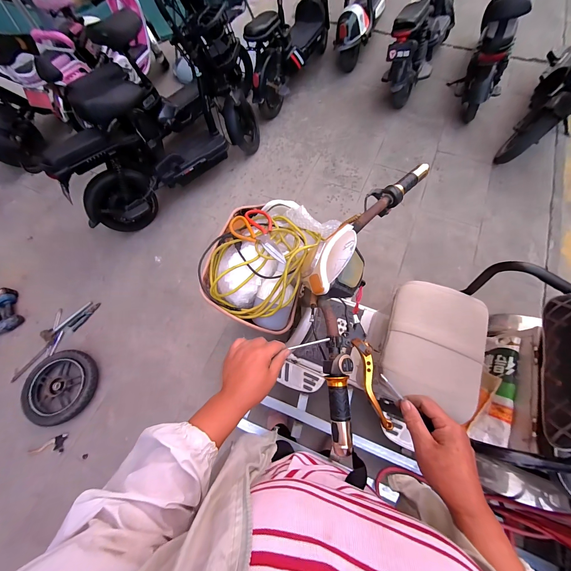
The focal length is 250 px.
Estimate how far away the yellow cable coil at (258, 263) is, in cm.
62.1
